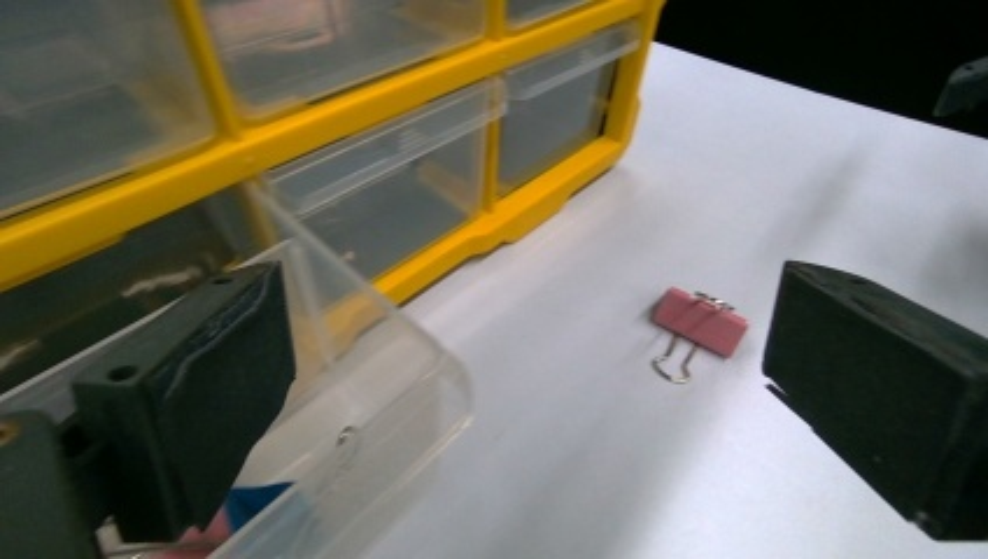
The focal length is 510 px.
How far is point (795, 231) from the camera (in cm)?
33.0
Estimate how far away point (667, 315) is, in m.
0.263
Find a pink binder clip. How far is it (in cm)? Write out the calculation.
Pixel: (697, 317)
Edges: (669, 380), (711, 297)
Span in the image = sqrt((711 - 669)^2 + (380 - 297)^2) = 93 px
Actual span ≈ 4.7 cm
Distance from the camera = focal length * actual span / span in the image = 510 * 4.7 / 93 = 25.8 cm
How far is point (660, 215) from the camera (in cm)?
33.5
